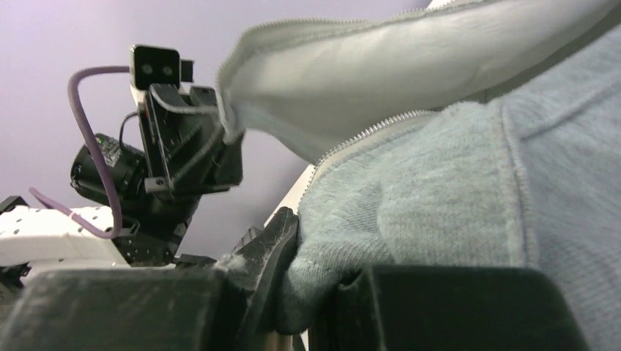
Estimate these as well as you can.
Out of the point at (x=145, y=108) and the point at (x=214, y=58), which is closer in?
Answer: Going with the point at (x=145, y=108).
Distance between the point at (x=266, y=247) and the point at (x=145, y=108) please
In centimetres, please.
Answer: It's about 24.1 centimetres.
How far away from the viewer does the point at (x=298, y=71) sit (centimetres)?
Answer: 17.5 centimetres, roughly.
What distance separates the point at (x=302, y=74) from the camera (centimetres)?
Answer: Around 17.5 centimetres.
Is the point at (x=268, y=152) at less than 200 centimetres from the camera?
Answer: Yes
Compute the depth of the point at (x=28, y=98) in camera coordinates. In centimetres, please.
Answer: Maybe 59.6 centimetres.
